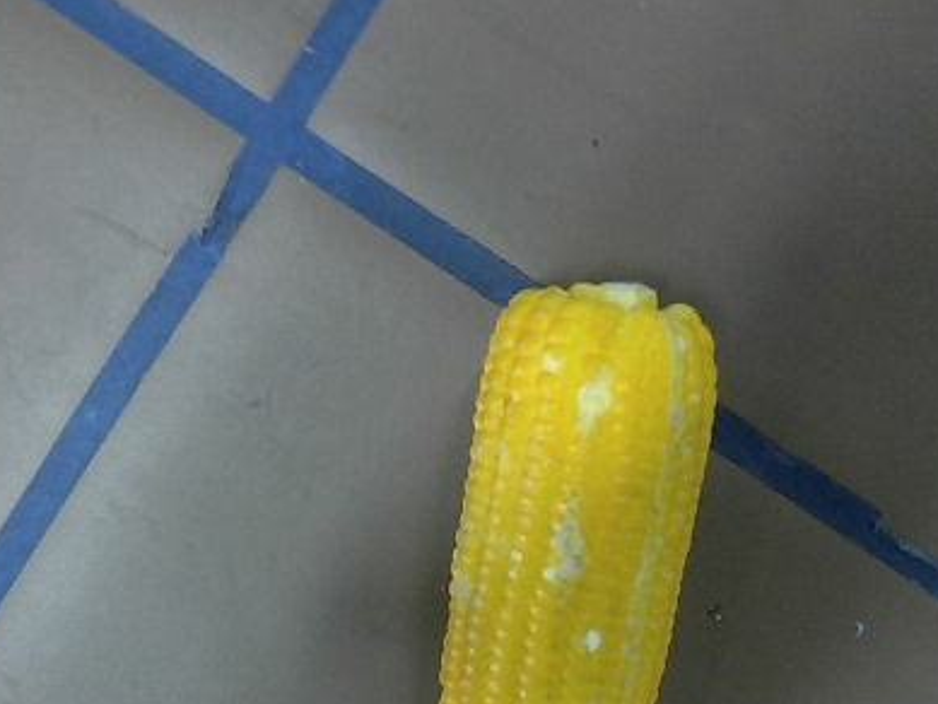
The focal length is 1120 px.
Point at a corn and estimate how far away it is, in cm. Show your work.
Position in the image: (591, 420)
Edges: (445, 642), (660, 675)
Apparent size = sqrt((660 - 445)^2 + (675 - 642)^2) = 218 px
Real size ≈ 4.7 cm
Depth = focal length * real size / apparent size = 1120 * 4.7 / 218 = 24.1 cm
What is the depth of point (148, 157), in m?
0.268
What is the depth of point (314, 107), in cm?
26.5
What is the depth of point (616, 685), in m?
0.239
